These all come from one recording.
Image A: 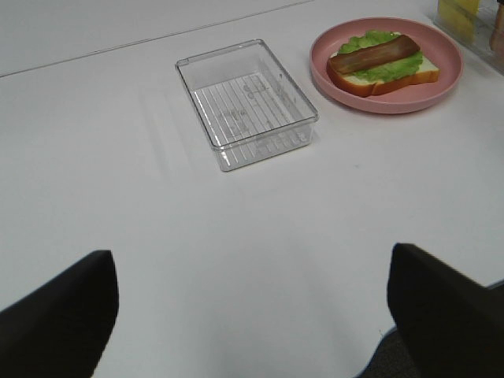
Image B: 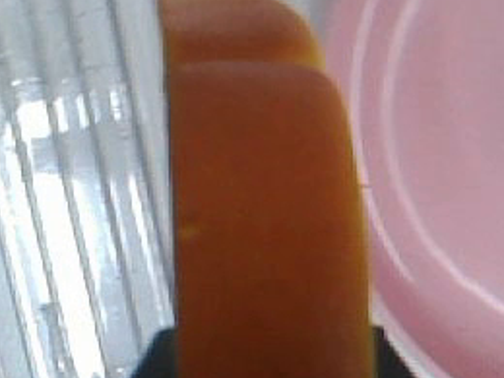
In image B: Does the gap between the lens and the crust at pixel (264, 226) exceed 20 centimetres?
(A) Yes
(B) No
B
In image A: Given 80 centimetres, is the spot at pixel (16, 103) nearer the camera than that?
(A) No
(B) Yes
B
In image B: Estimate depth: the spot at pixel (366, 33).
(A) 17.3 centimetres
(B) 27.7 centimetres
B
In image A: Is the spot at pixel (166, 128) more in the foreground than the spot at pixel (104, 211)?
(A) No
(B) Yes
A
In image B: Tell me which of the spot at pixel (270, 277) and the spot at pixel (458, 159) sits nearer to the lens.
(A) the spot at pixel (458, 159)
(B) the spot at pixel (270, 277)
B
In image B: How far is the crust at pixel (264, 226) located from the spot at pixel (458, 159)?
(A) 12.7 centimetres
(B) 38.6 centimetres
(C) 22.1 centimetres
C
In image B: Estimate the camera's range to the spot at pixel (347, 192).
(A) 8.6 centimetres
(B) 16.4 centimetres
A
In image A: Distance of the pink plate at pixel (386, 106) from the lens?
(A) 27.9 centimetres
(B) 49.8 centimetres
B
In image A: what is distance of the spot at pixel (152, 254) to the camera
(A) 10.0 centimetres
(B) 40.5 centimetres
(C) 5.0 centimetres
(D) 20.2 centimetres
B
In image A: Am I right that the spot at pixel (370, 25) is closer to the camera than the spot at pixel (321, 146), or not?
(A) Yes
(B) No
B
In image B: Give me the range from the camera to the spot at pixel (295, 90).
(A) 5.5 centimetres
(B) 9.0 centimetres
B
